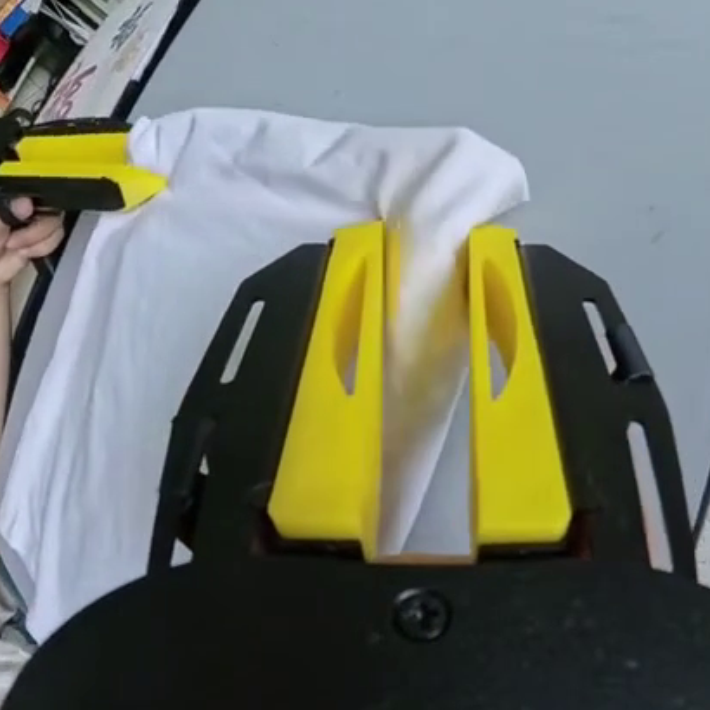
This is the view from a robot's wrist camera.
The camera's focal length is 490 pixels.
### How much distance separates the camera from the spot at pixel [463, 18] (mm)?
Roughly 239 mm.

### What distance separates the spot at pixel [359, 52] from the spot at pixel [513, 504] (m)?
Best guess: 0.302 m.

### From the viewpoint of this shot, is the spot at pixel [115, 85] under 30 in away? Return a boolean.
true

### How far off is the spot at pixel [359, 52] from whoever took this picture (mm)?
Looks like 277 mm.

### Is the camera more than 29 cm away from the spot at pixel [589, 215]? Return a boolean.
false

